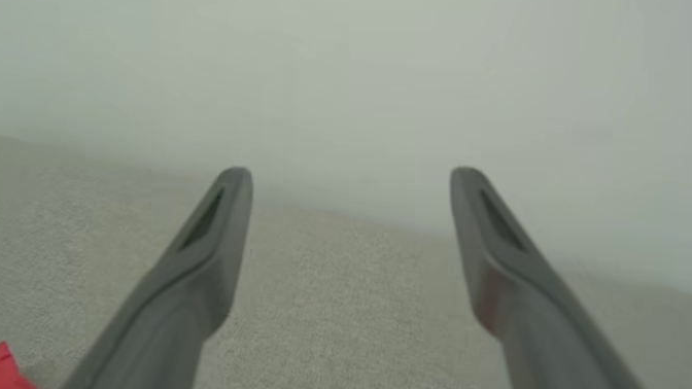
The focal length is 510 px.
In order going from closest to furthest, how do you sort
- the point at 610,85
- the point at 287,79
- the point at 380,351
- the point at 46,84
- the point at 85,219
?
the point at 380,351, the point at 85,219, the point at 610,85, the point at 287,79, the point at 46,84

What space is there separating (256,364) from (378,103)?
0.39 meters

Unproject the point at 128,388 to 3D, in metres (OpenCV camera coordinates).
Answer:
(-0.028, 0.025, 0.065)

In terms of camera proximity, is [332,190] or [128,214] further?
[332,190]

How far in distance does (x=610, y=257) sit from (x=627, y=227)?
4.8cm

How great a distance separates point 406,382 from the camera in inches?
13.35

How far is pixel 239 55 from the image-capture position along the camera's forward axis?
663mm

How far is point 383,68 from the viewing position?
61.6cm

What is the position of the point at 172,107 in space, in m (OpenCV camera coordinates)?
(-0.258, -0.130, 0.734)

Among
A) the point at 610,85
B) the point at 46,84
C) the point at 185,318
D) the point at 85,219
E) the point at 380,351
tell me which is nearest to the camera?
the point at 185,318

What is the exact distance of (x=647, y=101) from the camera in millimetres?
547

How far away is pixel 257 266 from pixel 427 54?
328 mm

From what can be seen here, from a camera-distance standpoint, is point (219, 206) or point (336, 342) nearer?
point (219, 206)

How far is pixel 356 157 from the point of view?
2.250ft

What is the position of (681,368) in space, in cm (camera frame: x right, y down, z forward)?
(24.4, 12.7, 37.0)

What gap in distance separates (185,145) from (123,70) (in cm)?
14.4

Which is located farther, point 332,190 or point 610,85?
point 332,190

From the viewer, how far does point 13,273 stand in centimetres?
40.5

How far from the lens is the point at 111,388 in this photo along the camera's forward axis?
64mm

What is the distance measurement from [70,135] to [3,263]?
0.47 meters

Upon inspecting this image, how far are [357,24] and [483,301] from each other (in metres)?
0.56

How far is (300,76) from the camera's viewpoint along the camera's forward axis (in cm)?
65.4

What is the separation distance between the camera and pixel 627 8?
1.673 ft
